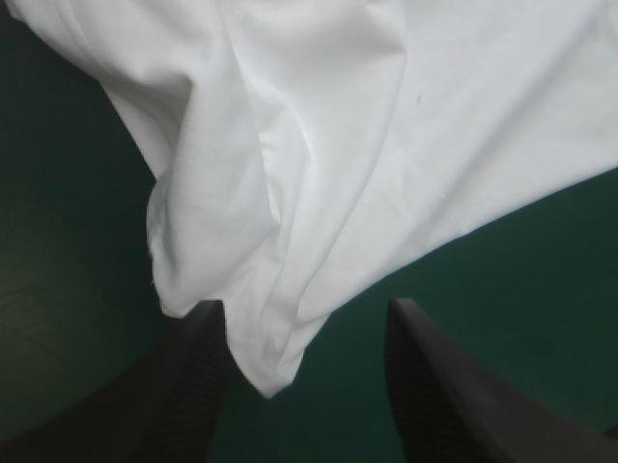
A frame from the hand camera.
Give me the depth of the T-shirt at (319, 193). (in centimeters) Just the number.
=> 22.2
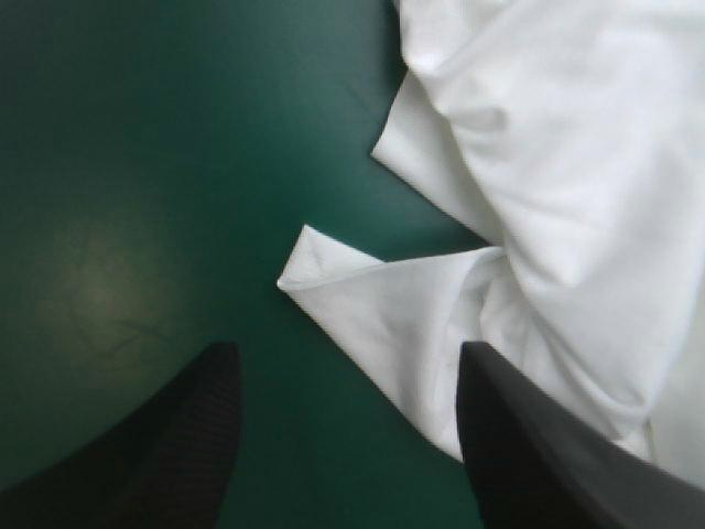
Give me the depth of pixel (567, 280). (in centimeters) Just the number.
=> 19.6
